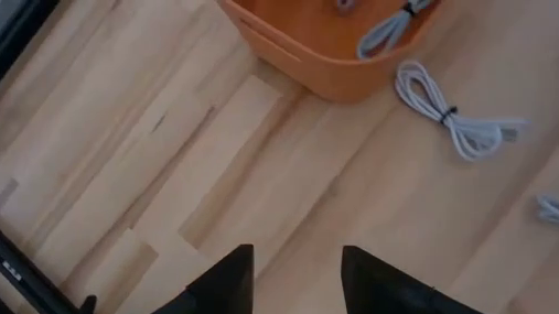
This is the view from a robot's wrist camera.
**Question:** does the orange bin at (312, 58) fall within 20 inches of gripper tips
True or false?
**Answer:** true

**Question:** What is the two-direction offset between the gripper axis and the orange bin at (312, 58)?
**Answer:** 0.8 inches to the right; 2.5 inches up

